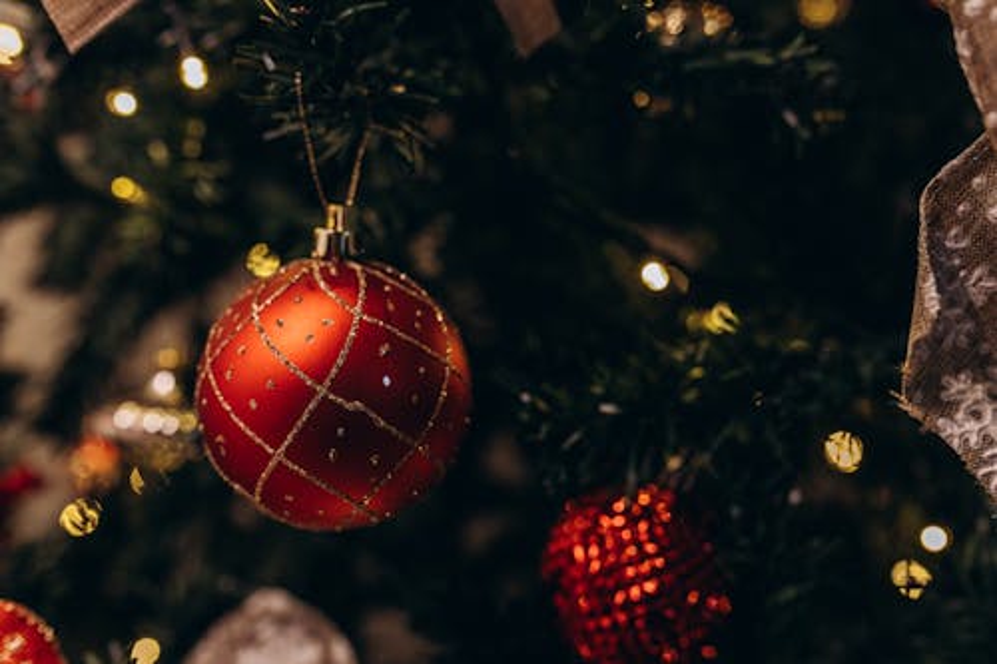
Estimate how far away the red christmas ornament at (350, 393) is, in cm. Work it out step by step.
Edges: (195, 393), (471, 393)
Real size: about 7.9 cm
Apparent size = 471 - 195 = 276 px
Focal length: about 2210 px
Distance = focal length * real size / apparent size = 2210 * 7.9 / 276 = 63.3 cm
